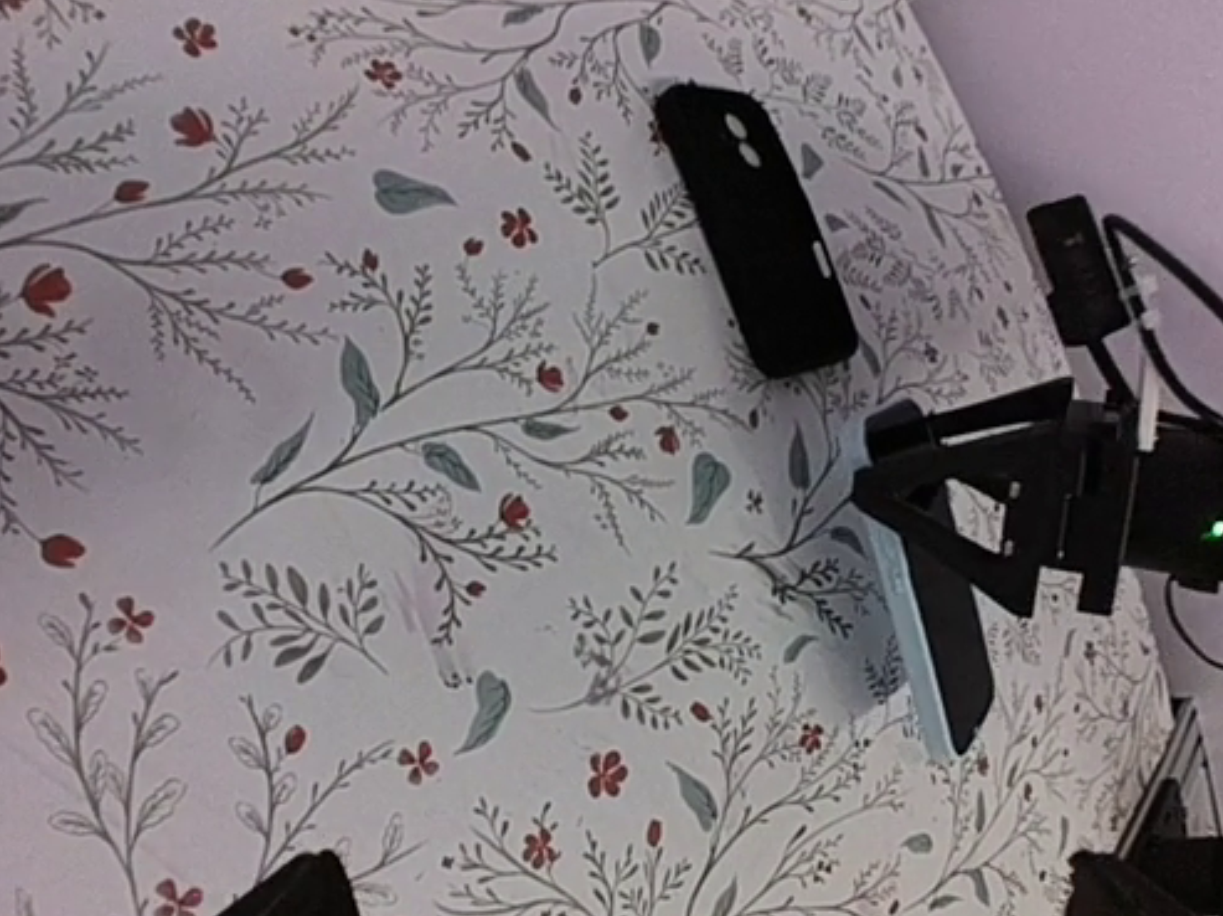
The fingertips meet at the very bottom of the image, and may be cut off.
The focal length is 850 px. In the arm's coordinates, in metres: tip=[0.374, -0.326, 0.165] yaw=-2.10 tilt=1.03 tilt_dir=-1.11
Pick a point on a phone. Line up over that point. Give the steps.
Phone: at (755, 217)
Spot straight below the gripper: (316, 821)
Error right in the picture ≈ 0.166 m
Error up in the picture ≈ 0.277 m
Picture right, in the arm's axes = (cos(yaw), sin(yaw)) = (cos(-2.10), sin(-2.10)) = (-0.505, -0.863)
Picture up, in the arm's axes = (-sin(yaw), cos(yaw)) = (0.863, -0.505)
Move = error right × picture right + error up × picture up = 0.166 × (-0.505, -0.863) + 0.277 × (0.863, -0.505) = (0.155, -0.283) m
Target = tip + move = (0.374, -0.326) + (0.155, -0.283) = (0.529, -0.609) m
Length of the move = √(0.155² + (-0.283)²) = 0.323 m
Lined up already (within 0.02 m)? 0.323 ≥ 0.02, so no
